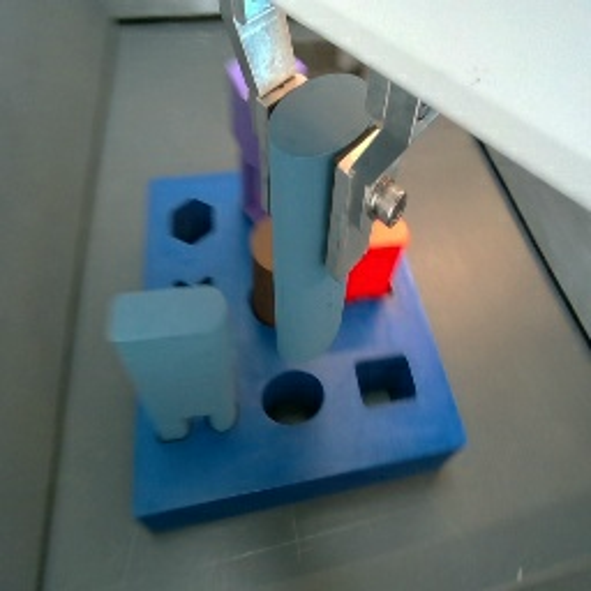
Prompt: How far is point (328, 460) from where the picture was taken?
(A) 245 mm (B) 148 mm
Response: A

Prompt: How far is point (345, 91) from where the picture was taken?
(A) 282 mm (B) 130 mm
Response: B

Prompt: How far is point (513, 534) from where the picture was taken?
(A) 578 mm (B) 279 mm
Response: B

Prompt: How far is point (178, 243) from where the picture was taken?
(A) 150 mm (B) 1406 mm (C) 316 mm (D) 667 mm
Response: C

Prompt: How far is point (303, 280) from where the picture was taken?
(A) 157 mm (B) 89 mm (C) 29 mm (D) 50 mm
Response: A

